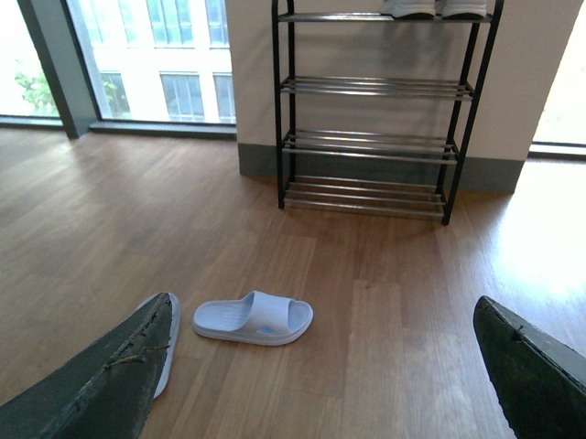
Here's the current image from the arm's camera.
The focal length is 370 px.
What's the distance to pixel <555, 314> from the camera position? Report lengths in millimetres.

760 mm

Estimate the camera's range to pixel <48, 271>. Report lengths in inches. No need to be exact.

36 in

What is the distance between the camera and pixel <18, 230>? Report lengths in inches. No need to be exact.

41 in

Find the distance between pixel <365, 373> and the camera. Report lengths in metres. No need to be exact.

0.66 m

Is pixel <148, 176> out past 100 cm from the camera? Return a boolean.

true

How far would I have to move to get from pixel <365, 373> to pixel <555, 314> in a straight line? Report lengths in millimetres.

440 mm

